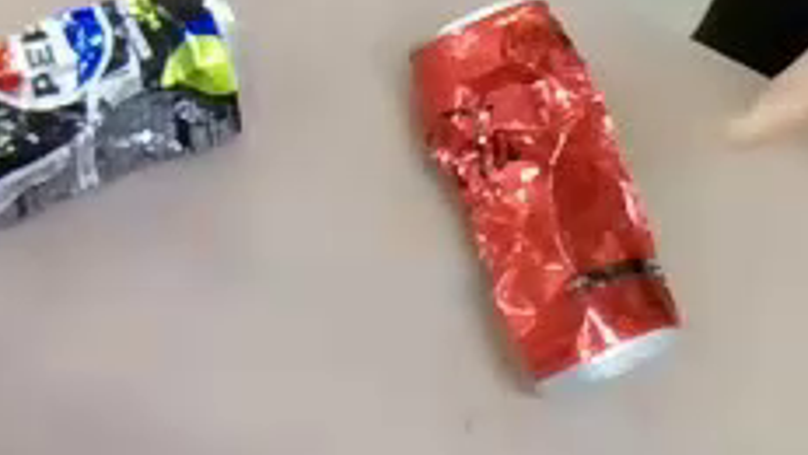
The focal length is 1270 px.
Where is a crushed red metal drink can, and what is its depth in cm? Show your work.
Pixel: (512, 110)
Edges: (468, 14), (621, 367)
Size in the image = sqrt((621 - 468)^2 + (367 - 14)^2) = 385 px
Real size ≈ 12.3 cm
Distance from the camera = focal length * real size / size in the image = 1270 * 12.3 / 385 = 40.6 cm
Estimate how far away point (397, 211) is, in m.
0.429
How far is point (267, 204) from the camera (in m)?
0.416
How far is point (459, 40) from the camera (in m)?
0.397
